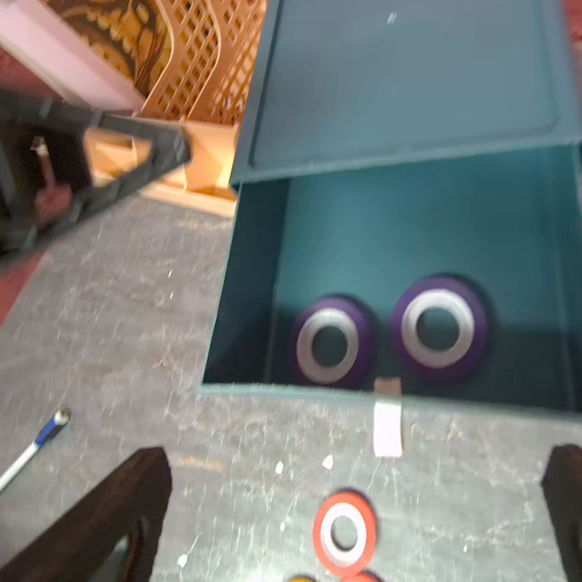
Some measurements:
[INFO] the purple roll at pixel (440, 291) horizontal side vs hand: Right
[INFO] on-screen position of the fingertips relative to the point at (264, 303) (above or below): Below
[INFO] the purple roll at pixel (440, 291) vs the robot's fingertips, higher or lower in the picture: Higher
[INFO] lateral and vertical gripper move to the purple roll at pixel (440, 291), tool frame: Right 5 cm and down 4 cm
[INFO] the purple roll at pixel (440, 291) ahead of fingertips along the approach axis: 14 cm
